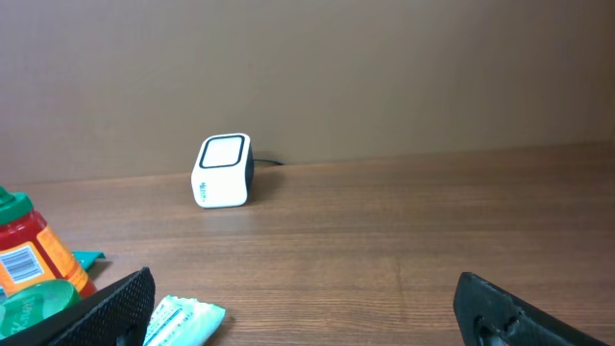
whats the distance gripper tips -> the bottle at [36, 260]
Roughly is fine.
About 12 in

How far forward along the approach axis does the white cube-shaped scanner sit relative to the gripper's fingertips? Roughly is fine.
About 15 in

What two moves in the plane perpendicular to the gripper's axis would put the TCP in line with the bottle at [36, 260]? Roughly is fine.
Left: 9 in / down: 4 in

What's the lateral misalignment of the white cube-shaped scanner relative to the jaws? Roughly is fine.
Left: 5 in

